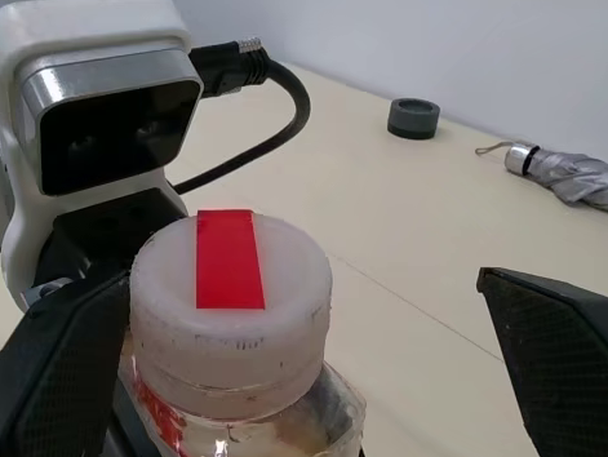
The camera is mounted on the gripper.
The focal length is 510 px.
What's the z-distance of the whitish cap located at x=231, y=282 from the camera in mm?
99mm.
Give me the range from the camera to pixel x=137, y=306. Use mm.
94mm.
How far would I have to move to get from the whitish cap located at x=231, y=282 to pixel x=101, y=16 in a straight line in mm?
75mm.
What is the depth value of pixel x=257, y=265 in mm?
104mm.
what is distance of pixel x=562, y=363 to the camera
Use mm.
79mm.
